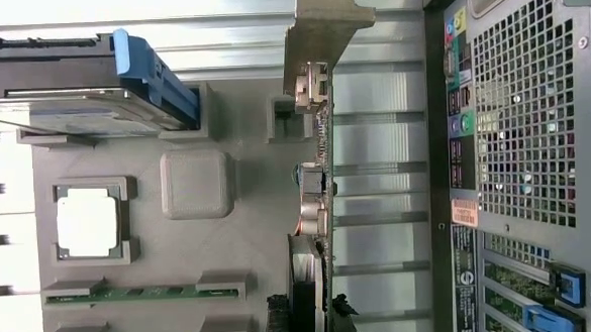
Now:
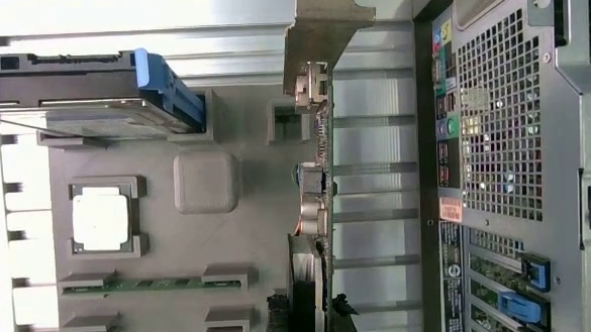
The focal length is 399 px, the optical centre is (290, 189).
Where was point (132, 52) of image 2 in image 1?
[111, 35]
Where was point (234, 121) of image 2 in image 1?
[231, 118]
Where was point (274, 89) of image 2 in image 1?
[274, 83]
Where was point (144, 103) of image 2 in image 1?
[127, 94]
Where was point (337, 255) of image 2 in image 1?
[340, 260]
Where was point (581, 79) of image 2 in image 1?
out of view
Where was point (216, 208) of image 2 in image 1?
[210, 211]
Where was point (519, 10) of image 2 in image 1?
out of view
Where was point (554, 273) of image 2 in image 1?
[590, 287]
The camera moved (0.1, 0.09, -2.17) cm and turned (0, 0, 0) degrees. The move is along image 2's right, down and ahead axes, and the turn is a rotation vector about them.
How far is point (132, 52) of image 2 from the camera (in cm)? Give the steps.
Match in image 1: (111, 35)
Lens distortion: small
Without the rotation = (111, 35) rotated by (0, 0, 0) degrees = (111, 35)
Shift in x = 111 - 132 = -21 px
Pixels from centre = 111 - 290 = -179 px
Depth = (focal length · move right - pixels from centre · move ahead) / shift = (399 · 0.1 - (-179) · (-2.17)) / (-21) = (39.9 - 388.43) / (-21) = -348.53 / (-21) = 16.6 cm
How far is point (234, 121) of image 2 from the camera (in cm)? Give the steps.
Match in image 1: (231, 118)
Lens distortion: small
Without the rotation = (231, 118) rotated by (0, 0, 0) degrees = (231, 118)
Shift in x = 231 - 234 = -3 px, too small to triangulate
Estimated depth ≈ 32.5 cm
